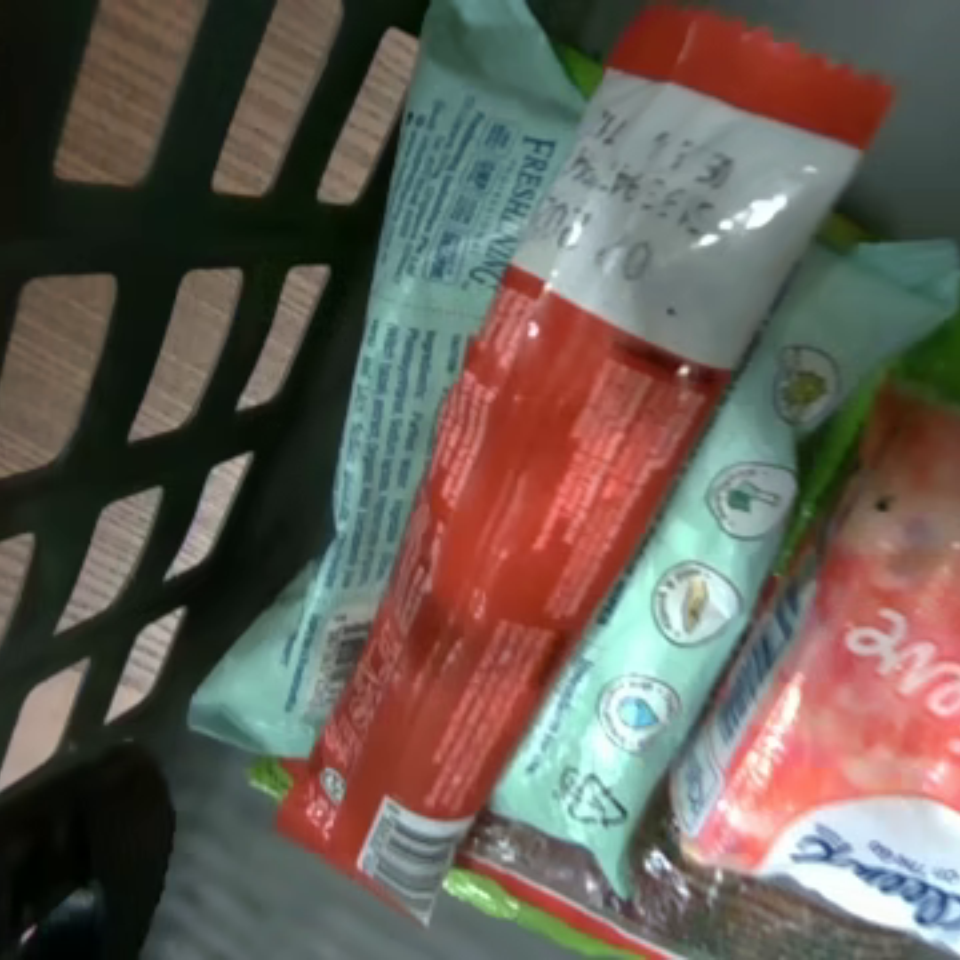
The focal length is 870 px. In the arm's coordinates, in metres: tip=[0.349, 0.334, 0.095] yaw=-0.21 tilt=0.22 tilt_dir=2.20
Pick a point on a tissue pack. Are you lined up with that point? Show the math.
Tissue pack: pixel (953, 721)
Spot straight below the gripper: (646, 619)
Error right in the image ≈ 0.045 m
Error up in the image ≈ -0.007 m
Image right, in the arm's axes = (cos(yaw), sin(yaw)) = (cos(-0.21), sin(-0.21)) = (0.978, -0.208)
Image up, in the arm's axes = (-sin(yaw), cos(yaw)) = (0.208, 0.978)
Move = error right × image right + error up × image up = 0.045 × (0.978, -0.208) + (-0.007) × (0.208, 0.978) = (0.043, -0.016) m
New position = tip + move = (0.349, 0.334) + (0.043, -0.016) = (0.392, 0.318) m
Length of the move = √(0.043² + (-0.016)²) = 0.046 m
Lined up (within 0.02 m)? 0.046 ≥ 0.02, so no
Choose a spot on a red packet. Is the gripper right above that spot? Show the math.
Red packet: pixel (580, 457)
Spot straight below the gripper: (646, 619)
Error right in the image ≈ -0.010 m
Error up in the image ≈ 0.027 m
Image right, in the arm's axes = (cos(yaw), sin(yaw)) = (cos(-0.21), sin(-0.21)) = (0.978, -0.208)
Image up, in the arm's axes = (-sin(yaw), cos(yaw)) = (0.208, 0.978)
Move = error right × image right + error up × image up = -0.010 × (0.978, -0.208) + 0.027 × (0.208, 0.978) = (-0.004, 0.028) m
New position = tip + move = (0.349, 0.334) + (-0.004, 0.028) = (0.345, 0.362) m
Length of the move = √((-0.004)² + 0.028²) = 0.028 m
Lined up (within 0.02 m)? 0.028 ≥ 0.02, so no
